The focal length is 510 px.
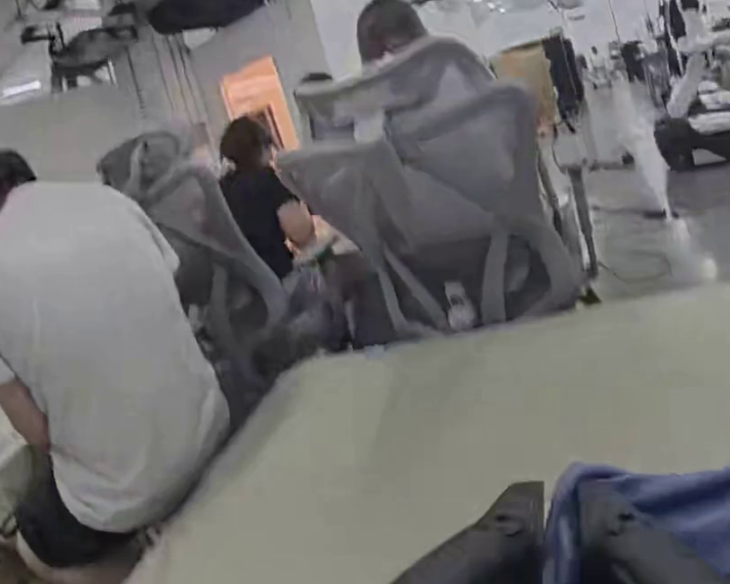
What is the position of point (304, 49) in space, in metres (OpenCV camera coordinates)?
(-0.990, -3.175, 6.489)

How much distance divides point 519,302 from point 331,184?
480 mm

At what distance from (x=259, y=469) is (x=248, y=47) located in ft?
23.522

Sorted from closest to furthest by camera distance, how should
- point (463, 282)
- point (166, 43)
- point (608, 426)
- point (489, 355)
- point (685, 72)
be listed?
point (608, 426)
point (489, 355)
point (463, 282)
point (685, 72)
point (166, 43)

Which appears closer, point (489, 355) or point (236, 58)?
point (489, 355)

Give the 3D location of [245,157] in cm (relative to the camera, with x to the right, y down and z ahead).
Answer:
(-42.9, -44.7, 173.3)

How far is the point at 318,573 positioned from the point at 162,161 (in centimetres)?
110.5

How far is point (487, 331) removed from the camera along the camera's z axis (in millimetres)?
999

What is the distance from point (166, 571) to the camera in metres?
0.746

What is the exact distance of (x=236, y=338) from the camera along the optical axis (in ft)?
5.135

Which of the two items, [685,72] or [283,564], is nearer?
[283,564]

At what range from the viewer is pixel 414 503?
65.7cm

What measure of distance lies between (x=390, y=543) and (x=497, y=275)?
1.990 feet

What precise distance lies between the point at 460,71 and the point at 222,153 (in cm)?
116.5

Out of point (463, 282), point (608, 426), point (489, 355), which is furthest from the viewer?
point (463, 282)

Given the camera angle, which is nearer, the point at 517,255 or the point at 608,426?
the point at 608,426

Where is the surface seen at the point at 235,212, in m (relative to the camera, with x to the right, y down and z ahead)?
(-0.439, -0.251, 1.683)

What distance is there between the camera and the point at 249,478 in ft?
2.945

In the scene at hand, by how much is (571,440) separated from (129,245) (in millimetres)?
882

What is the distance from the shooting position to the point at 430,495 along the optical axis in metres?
0.656

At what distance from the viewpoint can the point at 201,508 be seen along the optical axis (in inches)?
34.47

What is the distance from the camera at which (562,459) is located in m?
0.598

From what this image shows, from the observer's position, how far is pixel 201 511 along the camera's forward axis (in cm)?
86.6
